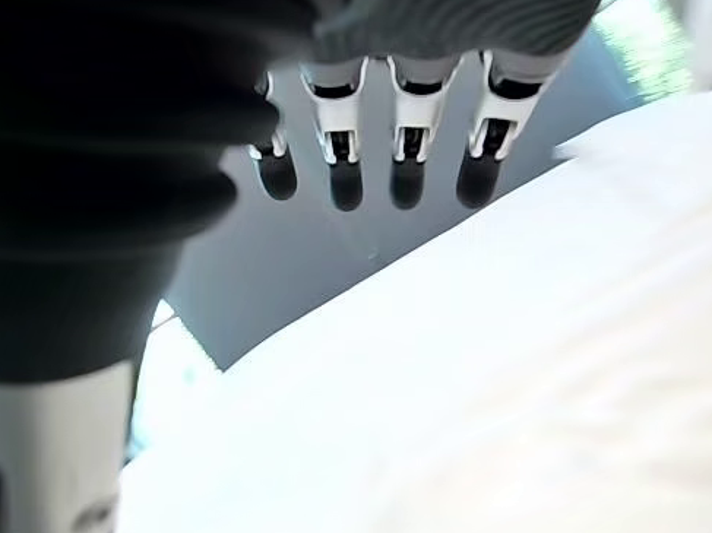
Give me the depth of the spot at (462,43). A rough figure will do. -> Around 3 in.
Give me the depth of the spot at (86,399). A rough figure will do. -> Around 3 in.
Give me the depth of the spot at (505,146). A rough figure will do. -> Around 6 in.
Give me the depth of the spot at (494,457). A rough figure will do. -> Around 12 in.
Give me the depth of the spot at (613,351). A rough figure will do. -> Around 13 in.
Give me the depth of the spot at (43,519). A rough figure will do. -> Around 3 in.
